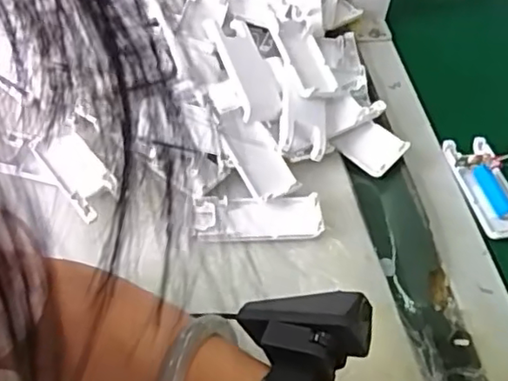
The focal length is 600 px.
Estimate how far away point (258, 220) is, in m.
0.467
